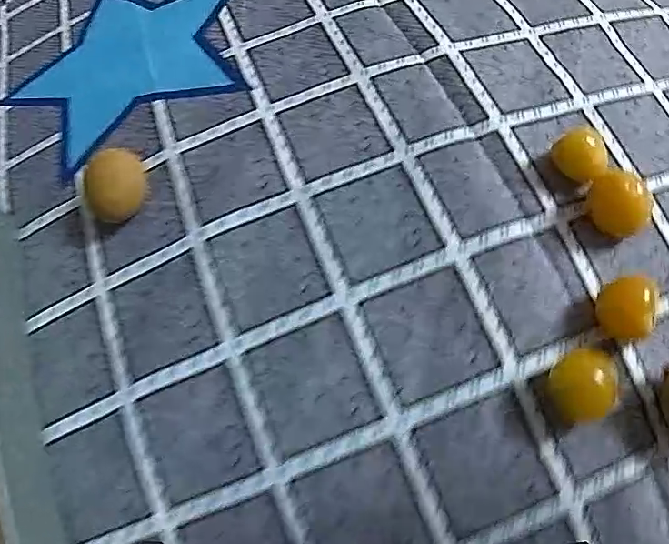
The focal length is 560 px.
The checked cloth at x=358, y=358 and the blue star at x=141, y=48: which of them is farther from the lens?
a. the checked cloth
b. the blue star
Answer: b
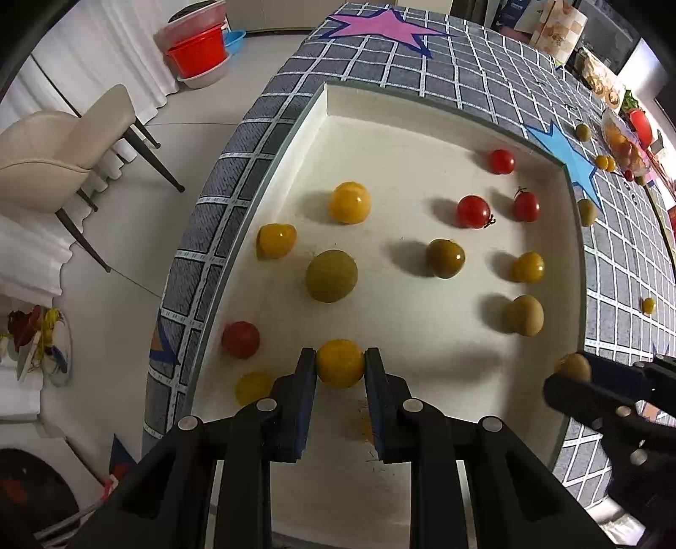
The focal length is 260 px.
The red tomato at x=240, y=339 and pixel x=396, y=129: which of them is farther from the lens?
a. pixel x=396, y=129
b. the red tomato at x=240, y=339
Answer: a
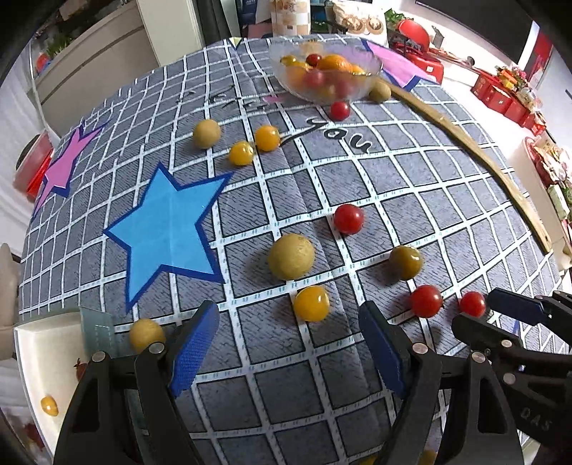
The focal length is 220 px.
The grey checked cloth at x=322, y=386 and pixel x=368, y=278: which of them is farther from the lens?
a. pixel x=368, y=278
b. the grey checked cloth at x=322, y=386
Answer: a
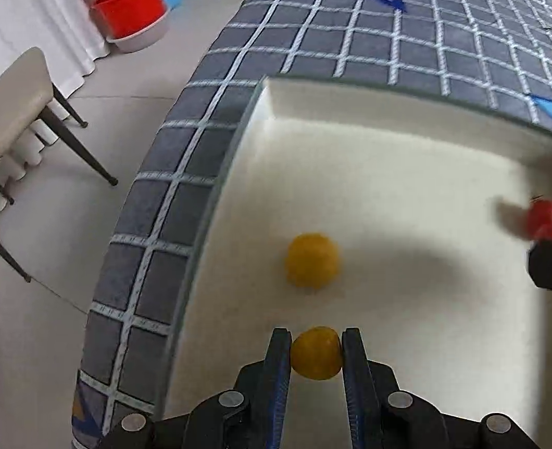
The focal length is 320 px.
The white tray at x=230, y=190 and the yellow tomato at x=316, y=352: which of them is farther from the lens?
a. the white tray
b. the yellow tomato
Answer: a
